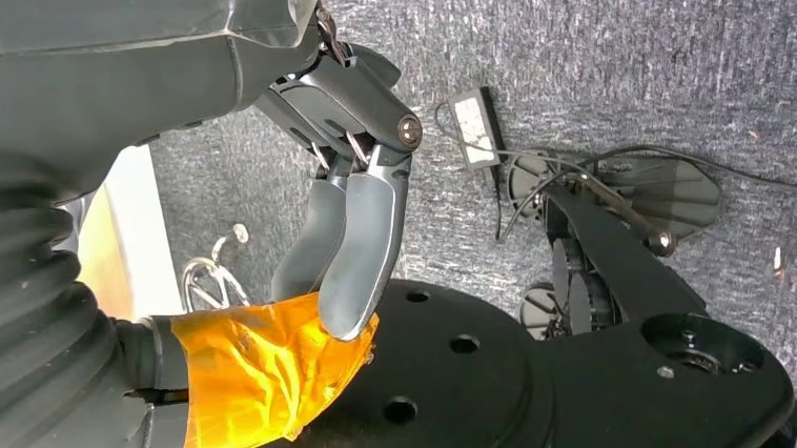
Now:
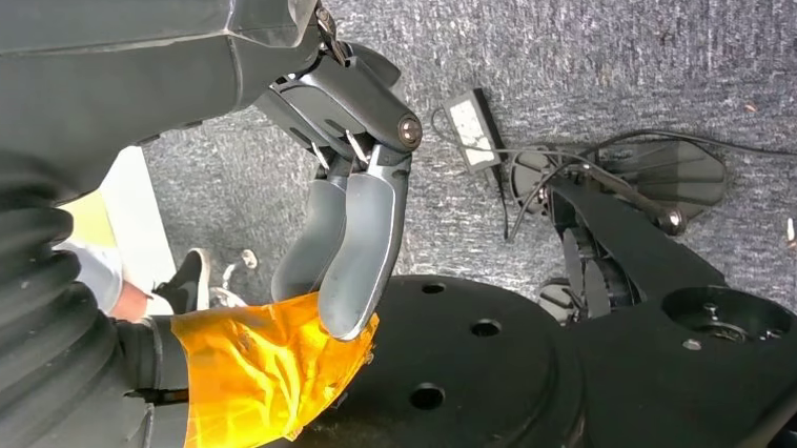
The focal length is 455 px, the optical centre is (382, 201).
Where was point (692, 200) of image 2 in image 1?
[684, 219]
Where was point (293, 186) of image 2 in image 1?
[291, 165]
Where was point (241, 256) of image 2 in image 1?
[233, 229]
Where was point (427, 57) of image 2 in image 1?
[437, 49]
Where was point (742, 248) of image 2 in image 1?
[728, 272]
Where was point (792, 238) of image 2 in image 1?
[778, 266]
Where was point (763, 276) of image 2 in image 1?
[745, 301]
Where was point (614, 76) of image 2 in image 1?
[622, 88]
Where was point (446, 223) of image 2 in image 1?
[439, 217]
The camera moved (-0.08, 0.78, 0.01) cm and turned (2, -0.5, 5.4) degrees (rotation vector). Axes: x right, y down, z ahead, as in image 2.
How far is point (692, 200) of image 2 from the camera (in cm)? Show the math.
In image 1: (684, 219)
Lens distortion: small
Corrected for the turn = (684, 219) rotated by (-2, 0.5, -5.4) degrees = (691, 206)
Disparity in y = 206 − 200 = 6 px, too small to triangulate
Depth ≈ 54.7 cm
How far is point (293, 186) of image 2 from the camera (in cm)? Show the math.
In image 1: (291, 165)
Lens distortion: small
Corrected for the turn = (291, 165) rotated by (-2, 0.5, -5.4) degrees = (293, 189)
Disparity in y = 189 − 186 = 3 px, too small to triangulate
Depth ≈ 101.0 cm
